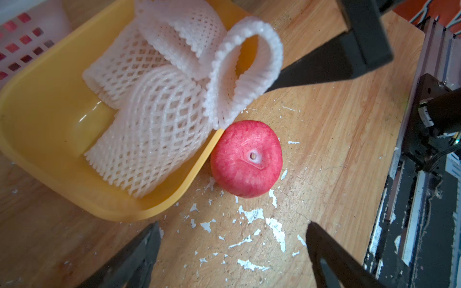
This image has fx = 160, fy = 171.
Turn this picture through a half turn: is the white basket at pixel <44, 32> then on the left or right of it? Right.
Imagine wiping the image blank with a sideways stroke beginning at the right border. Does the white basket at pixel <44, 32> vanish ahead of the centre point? No.
